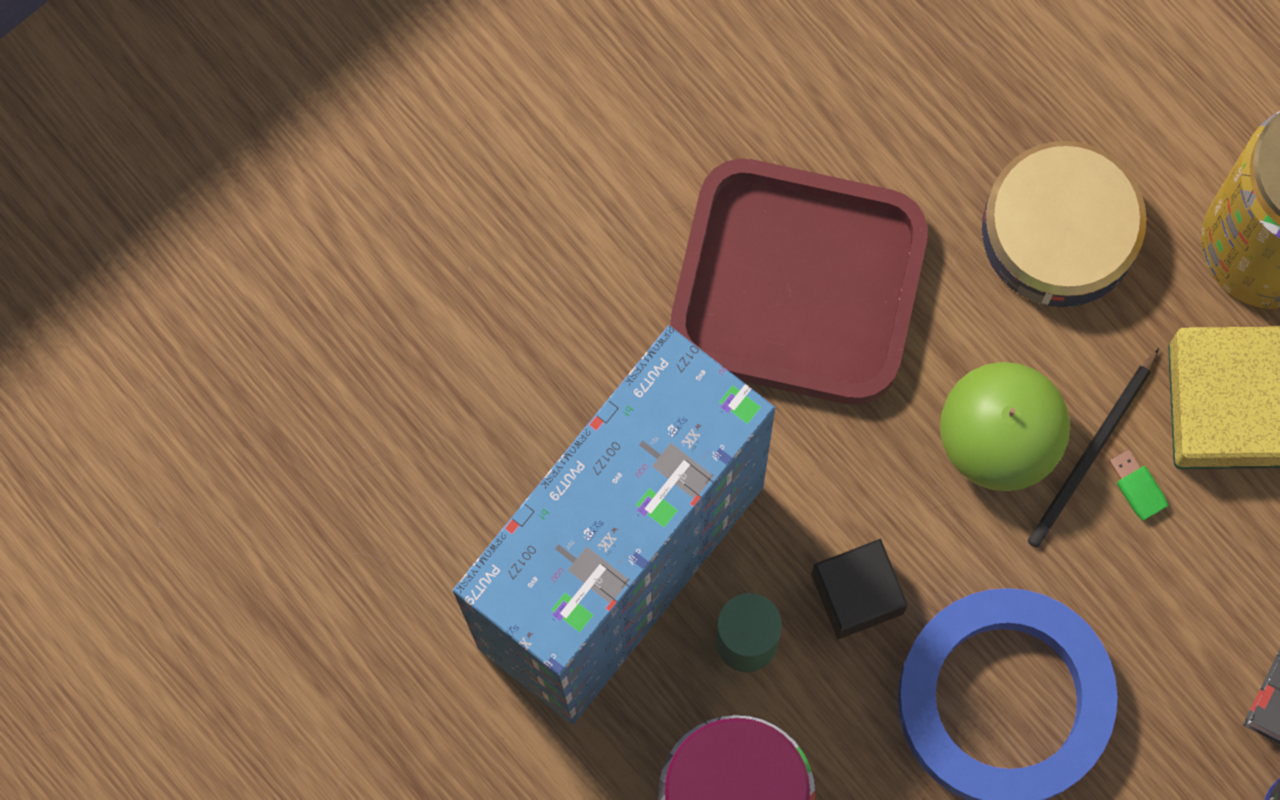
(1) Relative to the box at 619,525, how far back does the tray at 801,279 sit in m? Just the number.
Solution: 0.24
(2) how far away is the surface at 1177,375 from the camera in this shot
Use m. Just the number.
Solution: 1.73
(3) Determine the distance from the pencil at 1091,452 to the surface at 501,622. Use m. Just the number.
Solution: 0.38
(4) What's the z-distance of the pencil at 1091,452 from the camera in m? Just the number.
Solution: 1.74
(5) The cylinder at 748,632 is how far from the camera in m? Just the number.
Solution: 1.66
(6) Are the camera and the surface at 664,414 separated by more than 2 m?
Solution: No
